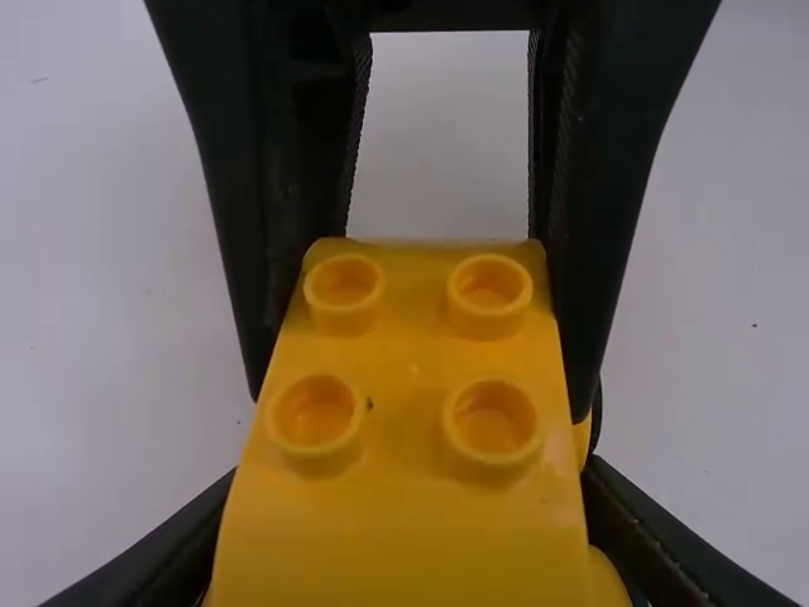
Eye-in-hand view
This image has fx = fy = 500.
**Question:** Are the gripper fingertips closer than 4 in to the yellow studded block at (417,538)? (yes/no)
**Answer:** Yes.

